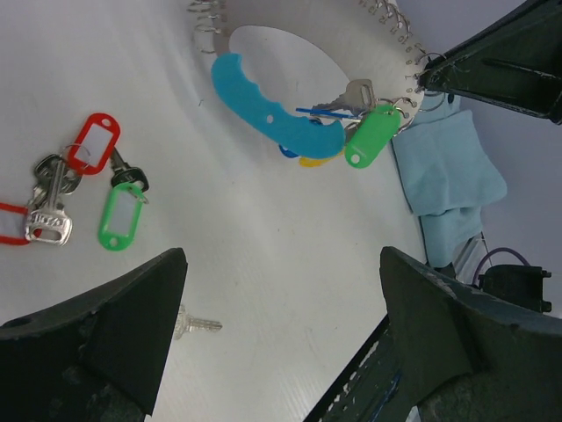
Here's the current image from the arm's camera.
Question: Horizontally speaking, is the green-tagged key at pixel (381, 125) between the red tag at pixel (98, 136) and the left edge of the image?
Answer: No

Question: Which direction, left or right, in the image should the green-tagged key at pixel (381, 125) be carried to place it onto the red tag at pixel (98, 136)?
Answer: Left

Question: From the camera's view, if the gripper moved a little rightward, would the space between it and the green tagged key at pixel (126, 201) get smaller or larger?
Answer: Larger

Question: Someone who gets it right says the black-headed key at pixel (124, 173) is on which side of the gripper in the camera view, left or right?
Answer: Left

